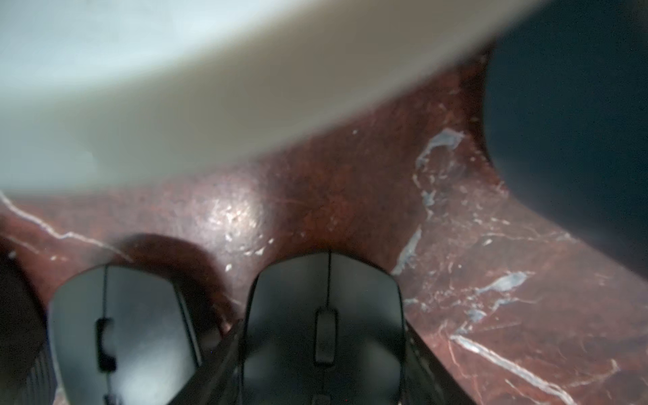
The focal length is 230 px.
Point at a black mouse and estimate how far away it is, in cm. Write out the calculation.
Location: (322, 342)
Edge pixels: (244, 328), (404, 328)
Size in the image = 404 - 244 = 160 px
Physical size ~ 5.5 cm
Depth = focal length * physical size / size in the image = 230 * 5.5 / 160 = 7.9 cm
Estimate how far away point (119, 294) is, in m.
0.079
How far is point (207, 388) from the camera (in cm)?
6.3
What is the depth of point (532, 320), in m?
0.099
